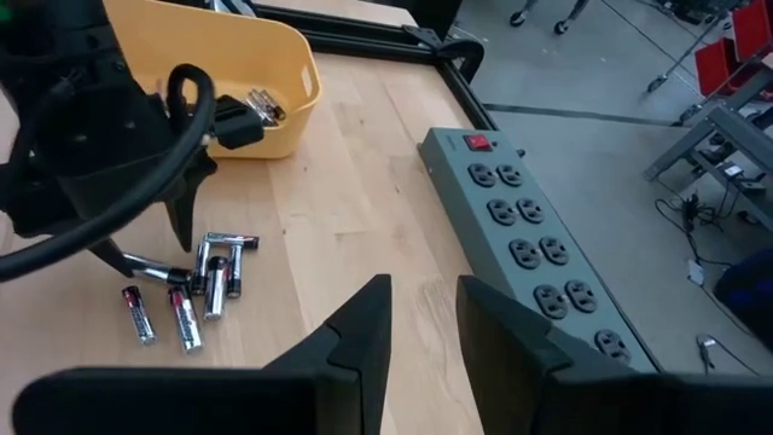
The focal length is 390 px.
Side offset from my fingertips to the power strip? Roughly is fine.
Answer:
12 cm right, more or less.
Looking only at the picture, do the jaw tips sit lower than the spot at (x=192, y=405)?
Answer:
Nope.
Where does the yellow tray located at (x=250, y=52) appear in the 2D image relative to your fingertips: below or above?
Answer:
In the 2D image, the yellow tray located at (x=250, y=52) is above the fingertips.
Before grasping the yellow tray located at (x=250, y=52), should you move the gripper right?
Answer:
nope
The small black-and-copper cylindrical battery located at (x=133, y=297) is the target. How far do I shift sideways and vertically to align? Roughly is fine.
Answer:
The offset is 19 cm left and 9 cm down.
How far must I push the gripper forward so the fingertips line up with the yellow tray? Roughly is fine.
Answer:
About 36 cm along the axis.
